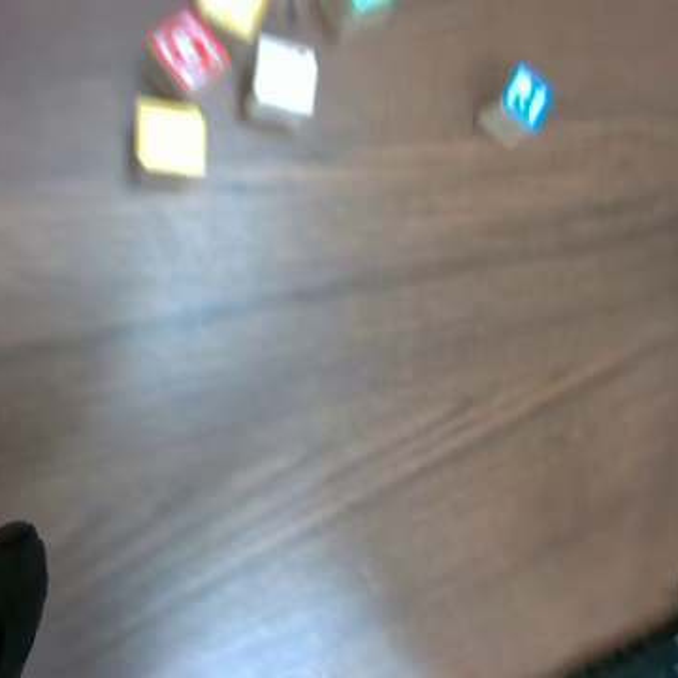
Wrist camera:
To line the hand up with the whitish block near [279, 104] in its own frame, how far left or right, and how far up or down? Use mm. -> The gripper should go 39 millimetres to the left and 43 millimetres up.
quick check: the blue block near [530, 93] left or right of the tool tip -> Confirmed: right.
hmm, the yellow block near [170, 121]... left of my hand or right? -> Hmm, left.
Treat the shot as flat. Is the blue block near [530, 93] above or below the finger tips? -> In the shot, the blue block near [530, 93] is above the finger tips.
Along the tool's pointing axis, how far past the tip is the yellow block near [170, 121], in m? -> Approximately 0.239 metres.
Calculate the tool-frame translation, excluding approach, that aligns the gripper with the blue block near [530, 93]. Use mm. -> Aligning the claw with the blue block near [530, 93] in gripper coordinates takes 107 millimetres to the right and 44 millimetres up.
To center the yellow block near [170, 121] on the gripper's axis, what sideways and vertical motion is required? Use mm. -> To line the gripper up with the yellow block near [170, 121] in its own frame, it should move 88 millimetres to the left and 38 millimetres up.
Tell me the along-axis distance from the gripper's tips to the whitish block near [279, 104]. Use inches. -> About 10.5 inches along the axis.
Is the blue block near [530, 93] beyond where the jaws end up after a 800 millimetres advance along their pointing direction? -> No
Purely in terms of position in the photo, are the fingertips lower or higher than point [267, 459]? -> The fingertips are lower in the photo.
